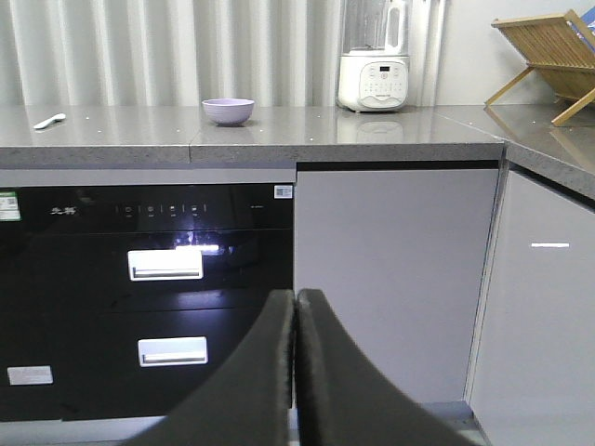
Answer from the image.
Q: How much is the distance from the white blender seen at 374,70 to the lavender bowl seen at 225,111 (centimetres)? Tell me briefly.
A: Around 48.3 centimetres, point to point.
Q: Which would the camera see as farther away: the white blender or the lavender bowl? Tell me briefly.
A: The white blender is more distant.
